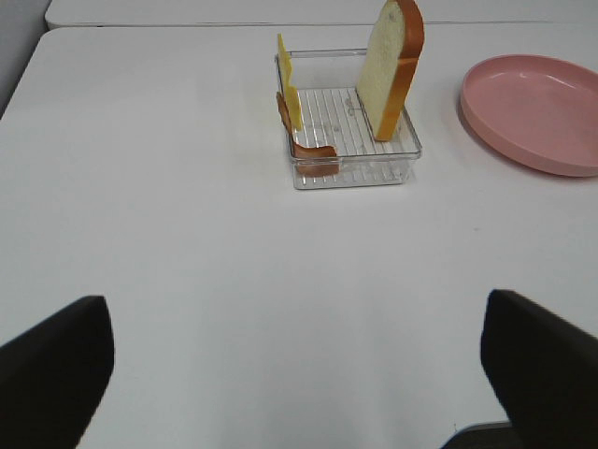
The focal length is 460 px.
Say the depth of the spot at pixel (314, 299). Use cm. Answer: 40
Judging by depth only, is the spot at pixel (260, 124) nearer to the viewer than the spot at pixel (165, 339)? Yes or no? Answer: No
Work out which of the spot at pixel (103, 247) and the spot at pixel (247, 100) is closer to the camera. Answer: spot at pixel (103, 247)
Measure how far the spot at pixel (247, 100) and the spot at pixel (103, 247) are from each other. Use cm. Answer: 25
